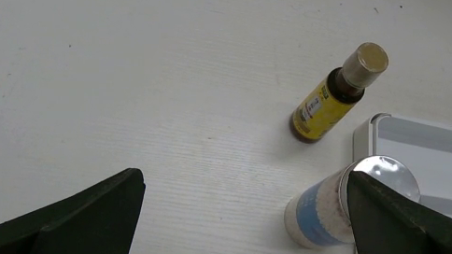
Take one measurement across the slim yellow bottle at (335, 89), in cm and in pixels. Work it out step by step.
True size: about 3.4 cm
Edge pixels: (325, 79), (352, 106)
Apparent size = sqrt((352 - 325)^2 + (106 - 79)^2) = 38 px
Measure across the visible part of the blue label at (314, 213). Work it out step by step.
True size: about 5.0 cm
Edge pixels: (306, 191), (325, 245)
Apparent size = sqrt((325 - 306)^2 + (245 - 191)^2) = 57 px
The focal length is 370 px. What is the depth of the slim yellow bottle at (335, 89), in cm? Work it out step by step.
Distance from the camera = focal length * true size / apparent size = 370 * 3.4 / 38 = 33.1 cm
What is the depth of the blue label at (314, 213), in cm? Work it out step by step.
Distance from the camera = focal length * true size / apparent size = 370 * 5.0 / 57 = 32.5 cm
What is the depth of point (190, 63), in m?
0.42
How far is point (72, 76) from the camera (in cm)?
38.3
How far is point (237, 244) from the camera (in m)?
0.36
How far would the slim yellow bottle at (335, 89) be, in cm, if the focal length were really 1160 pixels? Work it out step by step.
Distance from the camera = focal length * true size / apparent size = 1160 * 3.4 / 38 = 103.8 cm
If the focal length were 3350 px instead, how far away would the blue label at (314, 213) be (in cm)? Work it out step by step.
Distance from the camera = focal length * true size / apparent size = 3350 * 5.0 / 57 = 293.9 cm
